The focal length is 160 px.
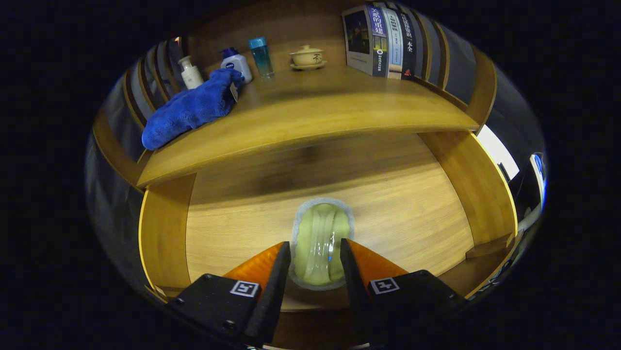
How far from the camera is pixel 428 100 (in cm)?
16.8

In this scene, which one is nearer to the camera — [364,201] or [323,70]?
[364,201]

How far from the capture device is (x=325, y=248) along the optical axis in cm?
14.4

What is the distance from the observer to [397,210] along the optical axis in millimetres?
206

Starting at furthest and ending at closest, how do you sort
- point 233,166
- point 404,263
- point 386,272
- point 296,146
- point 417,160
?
point 233,166
point 417,160
point 404,263
point 296,146
point 386,272

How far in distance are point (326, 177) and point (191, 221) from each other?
267 mm

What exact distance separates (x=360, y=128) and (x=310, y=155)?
0.149 m

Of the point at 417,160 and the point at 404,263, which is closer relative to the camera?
the point at 404,263

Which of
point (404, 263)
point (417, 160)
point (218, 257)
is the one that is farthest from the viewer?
point (417, 160)

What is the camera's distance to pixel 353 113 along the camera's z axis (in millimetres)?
148

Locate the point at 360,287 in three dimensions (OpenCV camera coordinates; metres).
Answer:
(0.027, 0.070, 0.070)

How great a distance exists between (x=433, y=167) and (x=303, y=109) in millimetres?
261

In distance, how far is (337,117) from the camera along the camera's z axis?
146mm

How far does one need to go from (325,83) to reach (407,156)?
212 millimetres

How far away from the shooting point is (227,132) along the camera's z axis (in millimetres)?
155

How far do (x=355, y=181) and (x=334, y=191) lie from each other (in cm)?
3.9

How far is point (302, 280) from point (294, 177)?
0.175 metres

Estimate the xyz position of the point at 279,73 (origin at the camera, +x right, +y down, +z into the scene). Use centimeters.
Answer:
(-9.4, -33.4, 32.4)

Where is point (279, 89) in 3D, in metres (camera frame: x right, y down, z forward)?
(-0.060, -0.182, 0.225)

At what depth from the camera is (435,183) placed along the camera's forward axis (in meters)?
0.223

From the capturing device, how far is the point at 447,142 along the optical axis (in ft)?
0.666

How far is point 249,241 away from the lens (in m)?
0.205

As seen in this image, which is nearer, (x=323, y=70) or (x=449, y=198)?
(x=449, y=198)
